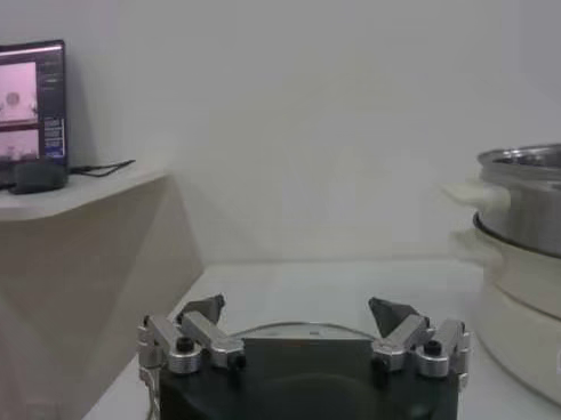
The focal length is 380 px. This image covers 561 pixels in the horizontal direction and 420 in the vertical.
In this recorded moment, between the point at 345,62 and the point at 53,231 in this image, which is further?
the point at 53,231

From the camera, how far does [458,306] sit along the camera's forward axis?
0.534 m

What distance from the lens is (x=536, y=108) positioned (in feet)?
2.045

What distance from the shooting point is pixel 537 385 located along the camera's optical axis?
35.1 centimetres

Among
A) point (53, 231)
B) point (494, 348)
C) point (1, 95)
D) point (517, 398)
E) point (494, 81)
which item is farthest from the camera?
point (53, 231)

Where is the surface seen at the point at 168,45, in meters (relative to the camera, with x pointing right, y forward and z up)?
(-0.206, 0.693, 0.304)

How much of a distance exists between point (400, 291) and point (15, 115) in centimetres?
77.5

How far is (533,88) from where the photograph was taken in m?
0.616

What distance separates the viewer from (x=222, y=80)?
693 mm

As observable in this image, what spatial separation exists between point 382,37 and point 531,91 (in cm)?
26.5

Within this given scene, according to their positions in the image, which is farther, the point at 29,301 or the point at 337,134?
the point at 29,301

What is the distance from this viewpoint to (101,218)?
31.16 inches

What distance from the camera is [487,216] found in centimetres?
38.2

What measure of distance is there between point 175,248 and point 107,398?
1.292 feet

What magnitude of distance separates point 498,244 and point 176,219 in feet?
1.940

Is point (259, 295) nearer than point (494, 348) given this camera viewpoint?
No

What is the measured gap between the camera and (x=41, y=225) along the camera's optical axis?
80.5cm

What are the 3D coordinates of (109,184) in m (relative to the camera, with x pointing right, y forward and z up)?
(-0.260, 0.570, 0.039)

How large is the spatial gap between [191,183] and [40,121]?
0.303 meters

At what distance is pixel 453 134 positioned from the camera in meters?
0.656

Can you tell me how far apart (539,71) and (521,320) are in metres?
0.460

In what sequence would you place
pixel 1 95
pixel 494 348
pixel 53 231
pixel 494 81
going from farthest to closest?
pixel 53 231
pixel 1 95
pixel 494 81
pixel 494 348

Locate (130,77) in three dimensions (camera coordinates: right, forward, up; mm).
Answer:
(-286, 717, 254)
